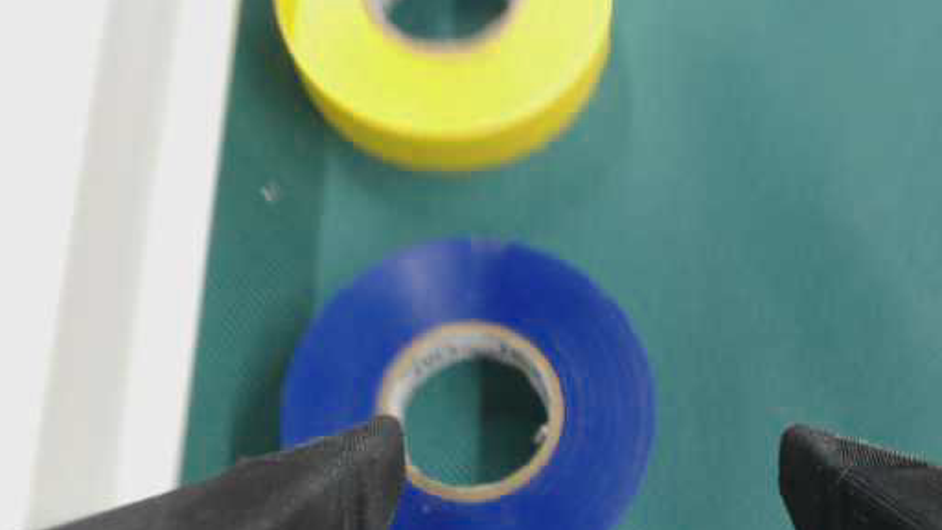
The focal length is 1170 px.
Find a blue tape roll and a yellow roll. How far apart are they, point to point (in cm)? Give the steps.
Blue tape roll: at (460, 291), depth ≈ 24.1 cm
Yellow roll: at (468, 103), depth ≈ 25.0 cm
Difference in the image plane ≈ 4.1 cm
Depth difference = 25.0 − 24.1 = 0.9 cm
Total distance = √(difference in the image plane² + depth difference²) = √(4.1² + 0.9²) = 4.2 cm
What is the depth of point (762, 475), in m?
0.25
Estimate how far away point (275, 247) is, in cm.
25.9
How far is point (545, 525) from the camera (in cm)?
22.9
